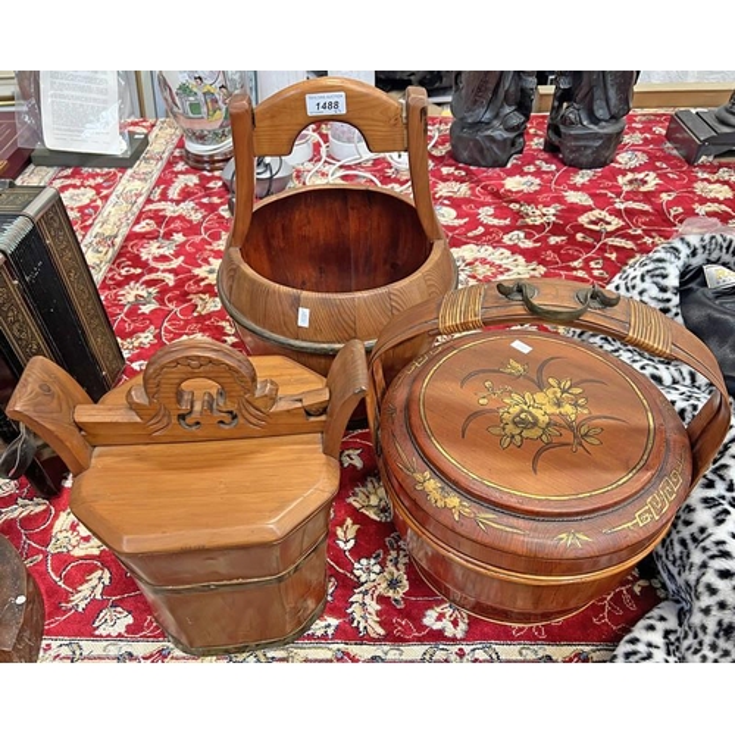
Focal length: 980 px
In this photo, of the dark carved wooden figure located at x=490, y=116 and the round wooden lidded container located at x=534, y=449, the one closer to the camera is the round wooden lidded container.
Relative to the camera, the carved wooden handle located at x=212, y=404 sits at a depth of 87.7 centimeters.
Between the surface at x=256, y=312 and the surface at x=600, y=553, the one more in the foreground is the surface at x=600, y=553.
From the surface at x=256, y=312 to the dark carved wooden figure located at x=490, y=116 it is 85.8 centimeters.
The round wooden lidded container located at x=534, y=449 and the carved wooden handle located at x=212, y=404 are 30.3 centimeters apart.
